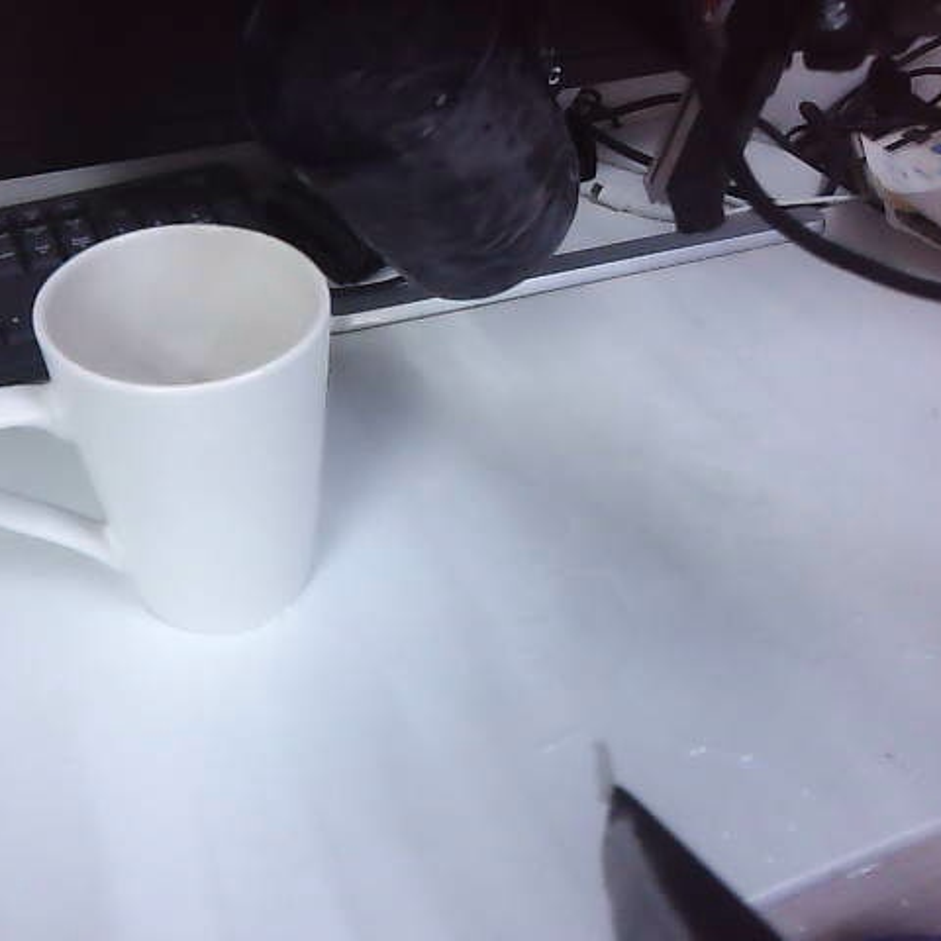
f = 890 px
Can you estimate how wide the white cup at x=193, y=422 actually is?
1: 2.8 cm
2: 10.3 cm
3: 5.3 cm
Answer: 2
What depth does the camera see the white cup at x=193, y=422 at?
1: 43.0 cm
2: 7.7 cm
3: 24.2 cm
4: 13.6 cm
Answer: 3
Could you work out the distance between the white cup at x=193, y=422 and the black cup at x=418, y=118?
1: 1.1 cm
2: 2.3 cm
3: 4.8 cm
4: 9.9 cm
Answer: 4
